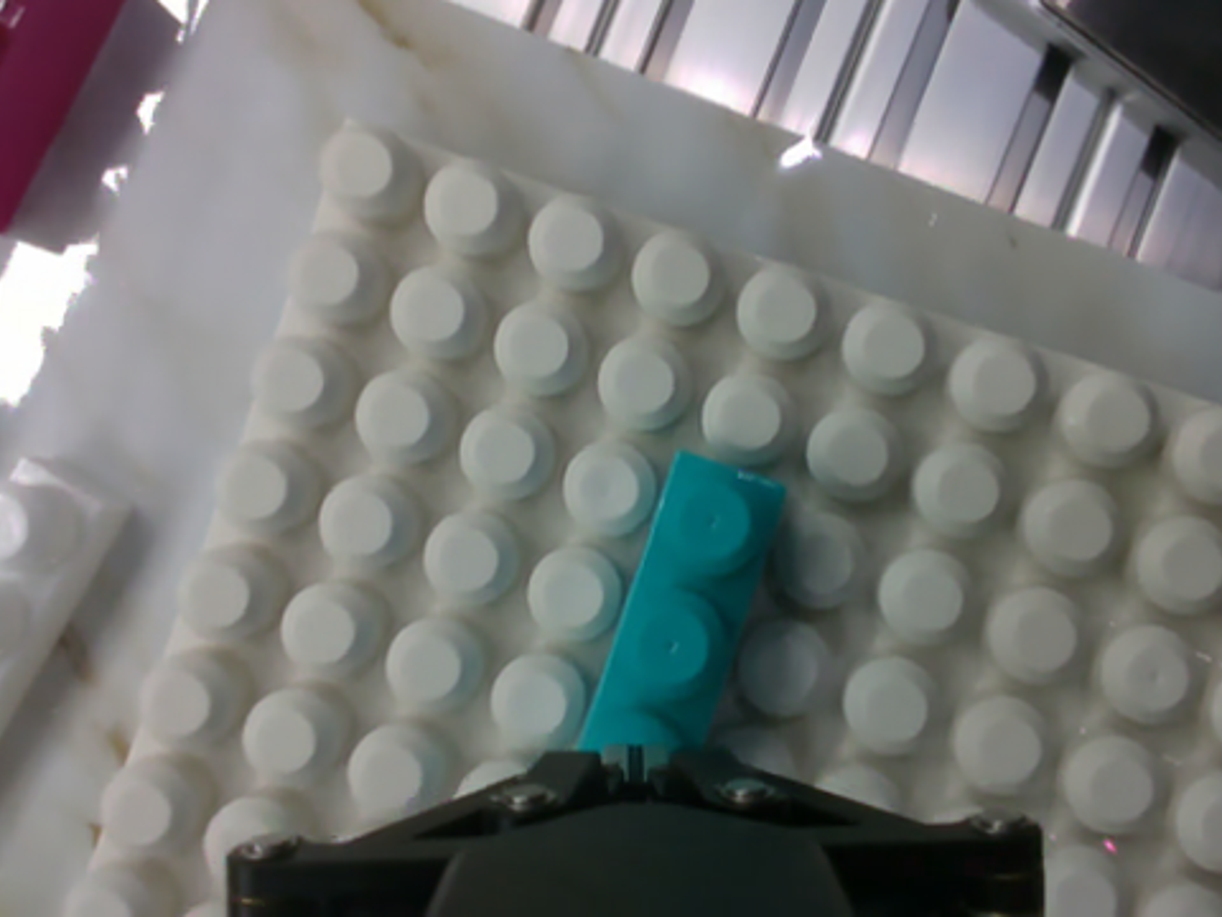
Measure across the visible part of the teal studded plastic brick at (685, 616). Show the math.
Physical span ≈ 3.1 cm
Endpoints: (629, 598), (738, 634)
Span in pixels = √((738 - 629)² + (634 - 598)²) = 115 px
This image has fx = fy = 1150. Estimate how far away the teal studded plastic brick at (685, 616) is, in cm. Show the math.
Distance = focal length × physical span / span in pixels = 1150 × 3.1 / 115 = 31.0 cm
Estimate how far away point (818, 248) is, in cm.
36.7
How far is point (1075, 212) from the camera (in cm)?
37.0
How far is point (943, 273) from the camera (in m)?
0.366
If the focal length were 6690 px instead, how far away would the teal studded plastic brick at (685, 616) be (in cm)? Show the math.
Distance = focal length × physical span / span in pixels = 6690 × 3.1 / 115 = 180.3 cm
